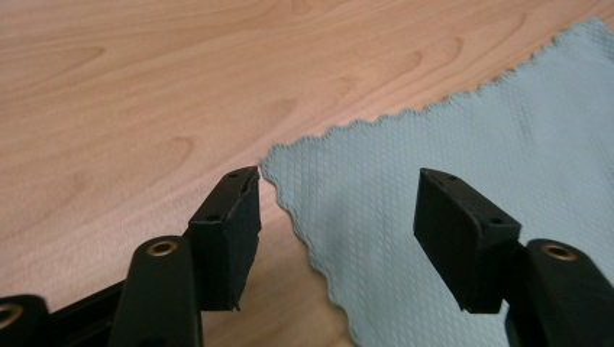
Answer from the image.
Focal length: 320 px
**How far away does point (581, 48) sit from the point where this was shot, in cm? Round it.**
Roughly 21cm.

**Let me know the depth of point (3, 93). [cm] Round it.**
Roughly 13cm.

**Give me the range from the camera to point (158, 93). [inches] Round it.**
Roughly 6in.

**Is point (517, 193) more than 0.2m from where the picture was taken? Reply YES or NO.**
NO.

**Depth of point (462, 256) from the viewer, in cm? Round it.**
Roughly 7cm.

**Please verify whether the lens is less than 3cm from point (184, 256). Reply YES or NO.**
NO.

